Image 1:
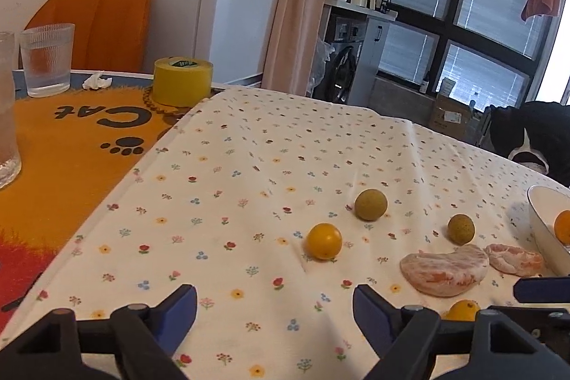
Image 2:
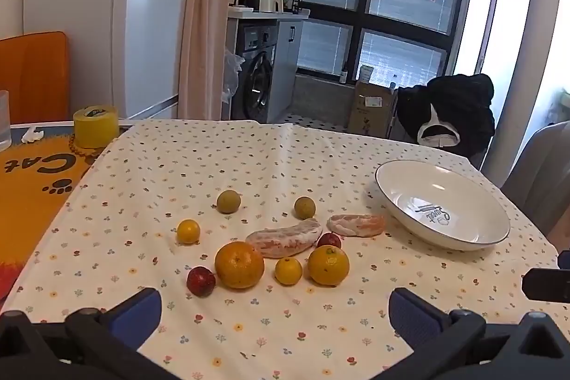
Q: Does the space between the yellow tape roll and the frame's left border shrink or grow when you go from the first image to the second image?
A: Shrink
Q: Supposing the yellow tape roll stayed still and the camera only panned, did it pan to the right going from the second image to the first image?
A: No
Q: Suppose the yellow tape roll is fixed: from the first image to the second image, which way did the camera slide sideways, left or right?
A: Right
